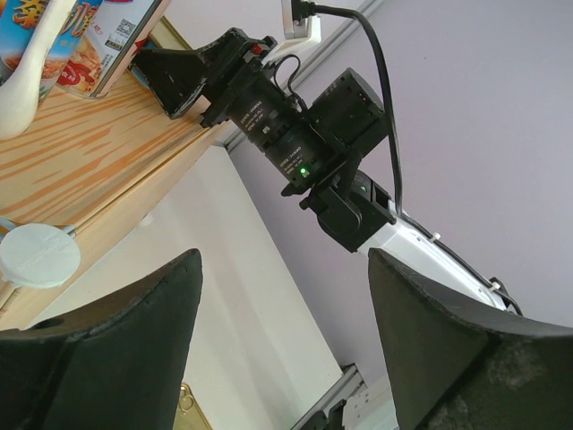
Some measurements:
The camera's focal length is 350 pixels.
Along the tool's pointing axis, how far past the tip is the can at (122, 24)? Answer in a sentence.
In the gripper's forward direction, the gap from the tips to the can at (122, 24) measures 18.8 cm.
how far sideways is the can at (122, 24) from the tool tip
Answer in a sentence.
The horizontal offset in the image from the tool tip to the can at (122, 24) is 11.9 cm to the left.
